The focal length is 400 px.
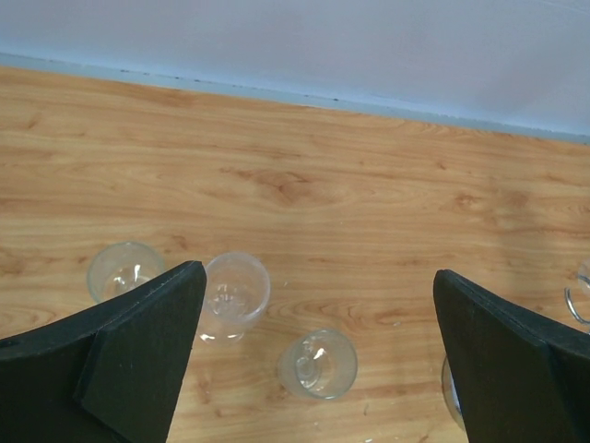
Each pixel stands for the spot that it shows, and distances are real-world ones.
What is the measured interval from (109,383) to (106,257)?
1.084 ft

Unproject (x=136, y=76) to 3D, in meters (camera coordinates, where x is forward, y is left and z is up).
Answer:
(0.598, 0.231, 0.213)

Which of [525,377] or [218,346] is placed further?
[218,346]

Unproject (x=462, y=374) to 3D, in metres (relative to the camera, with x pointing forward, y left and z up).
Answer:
(0.116, -0.050, -0.046)

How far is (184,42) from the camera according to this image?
567 millimetres

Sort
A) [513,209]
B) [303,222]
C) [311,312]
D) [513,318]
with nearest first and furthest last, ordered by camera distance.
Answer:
[513,318] → [311,312] → [303,222] → [513,209]

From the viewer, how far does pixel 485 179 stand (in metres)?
0.68

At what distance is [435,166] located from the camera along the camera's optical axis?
0.67 metres

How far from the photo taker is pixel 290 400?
477mm

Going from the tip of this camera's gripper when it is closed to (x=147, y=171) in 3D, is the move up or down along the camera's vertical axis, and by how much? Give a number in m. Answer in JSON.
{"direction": "up", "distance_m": 0.087}

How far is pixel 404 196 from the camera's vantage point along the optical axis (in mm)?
628

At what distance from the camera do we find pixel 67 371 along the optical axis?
0.07 meters

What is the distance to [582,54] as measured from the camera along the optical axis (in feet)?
1.99

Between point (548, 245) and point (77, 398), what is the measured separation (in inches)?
29.91

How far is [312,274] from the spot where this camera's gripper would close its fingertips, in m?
0.40

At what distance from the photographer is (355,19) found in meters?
0.54

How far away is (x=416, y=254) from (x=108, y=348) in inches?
21.90

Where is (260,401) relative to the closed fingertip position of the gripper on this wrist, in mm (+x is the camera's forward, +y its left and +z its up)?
(321, 49, -192)

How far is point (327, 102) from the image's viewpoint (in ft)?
2.19

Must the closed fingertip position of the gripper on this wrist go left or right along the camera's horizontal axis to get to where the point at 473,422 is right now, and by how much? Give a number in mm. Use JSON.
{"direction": "right", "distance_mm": 41}

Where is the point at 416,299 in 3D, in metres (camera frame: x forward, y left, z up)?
(0.565, -0.176, -0.113)

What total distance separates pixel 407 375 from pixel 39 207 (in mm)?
511

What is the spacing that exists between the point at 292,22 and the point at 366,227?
0.996 feet

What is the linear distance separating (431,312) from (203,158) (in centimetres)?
39.5

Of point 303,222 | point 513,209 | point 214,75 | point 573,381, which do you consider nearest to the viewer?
point 573,381

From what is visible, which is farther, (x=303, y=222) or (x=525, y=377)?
(x=303, y=222)
